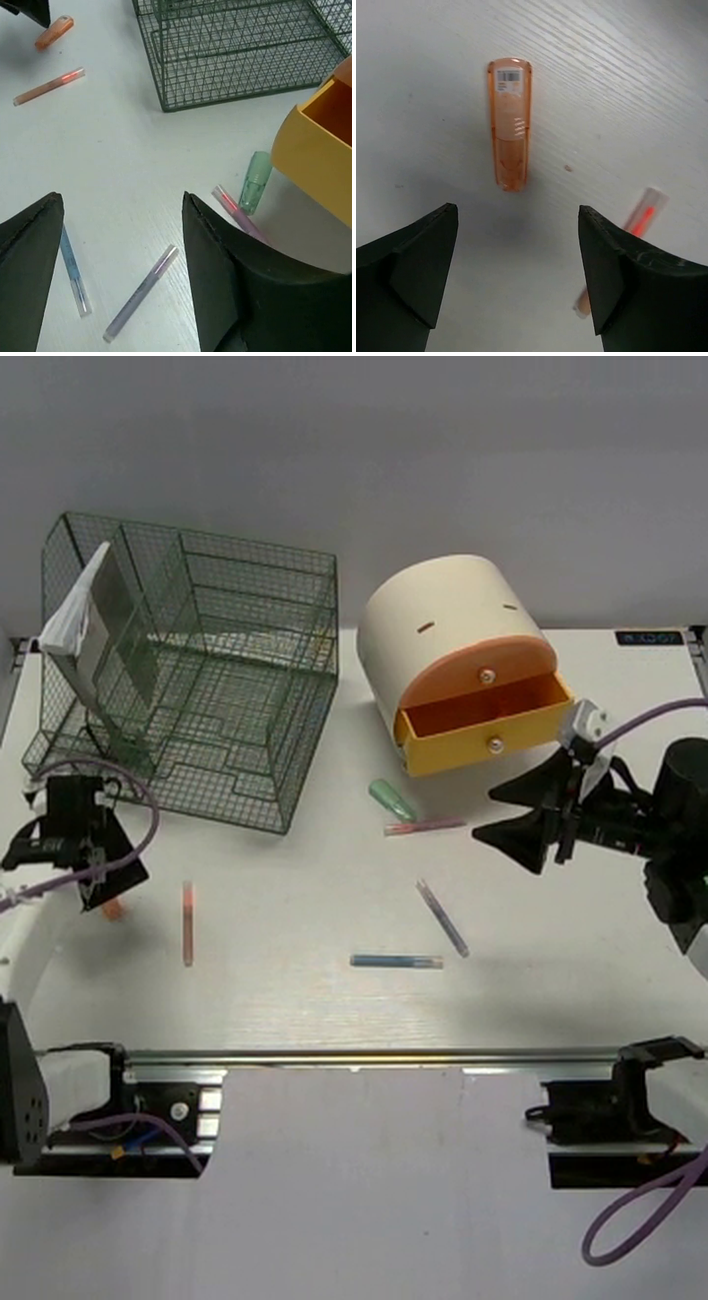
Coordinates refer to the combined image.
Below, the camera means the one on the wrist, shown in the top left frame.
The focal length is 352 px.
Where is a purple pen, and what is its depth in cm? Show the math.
Location: (141, 292)
Endpoints: (105, 341), (176, 246)
Size in the image = √((176 - 105)² + (341 - 246)²) = 119 px
Real size ≈ 12.4 cm
Distance = focal length × real size / size in the image = 352 × 12.4 / 119 = 36.7 cm
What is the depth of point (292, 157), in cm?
30.7
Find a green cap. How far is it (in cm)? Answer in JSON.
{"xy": [255, 180], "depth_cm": 42.8}
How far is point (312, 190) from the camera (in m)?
0.310
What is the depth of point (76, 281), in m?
0.388
